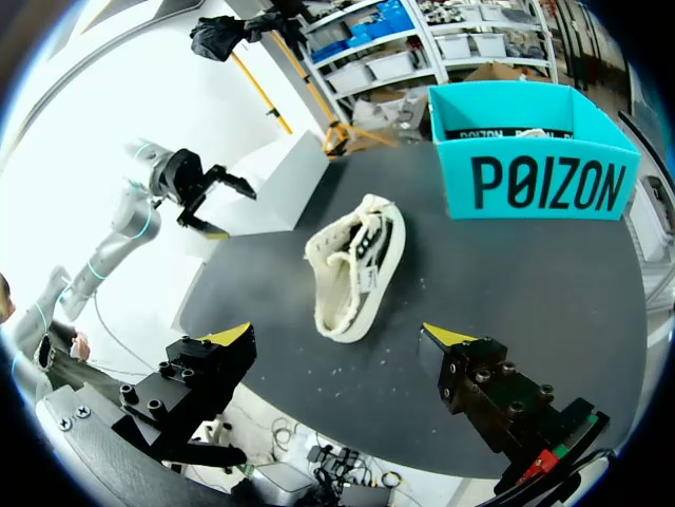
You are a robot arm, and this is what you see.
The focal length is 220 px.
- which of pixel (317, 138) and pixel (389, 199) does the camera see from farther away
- pixel (317, 138)
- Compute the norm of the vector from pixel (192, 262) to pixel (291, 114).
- approx. 1.77m
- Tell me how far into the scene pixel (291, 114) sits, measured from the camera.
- approx. 2.01m
